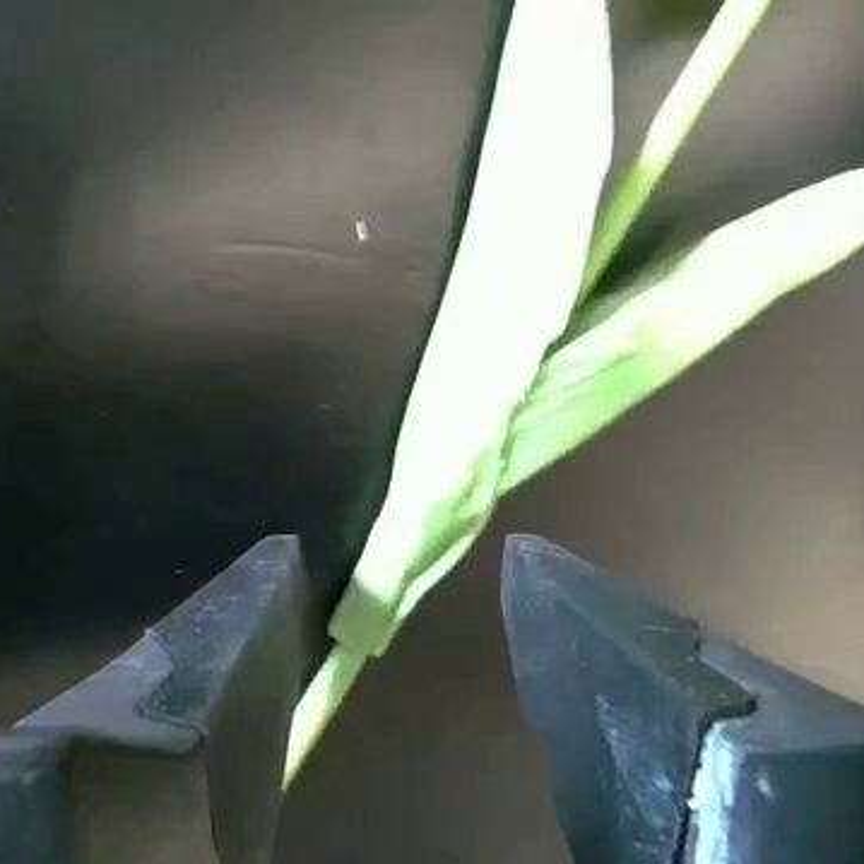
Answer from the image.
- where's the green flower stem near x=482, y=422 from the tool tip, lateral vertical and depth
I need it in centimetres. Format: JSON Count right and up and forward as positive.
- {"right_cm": 0.9, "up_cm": 1.9, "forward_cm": 0.7}
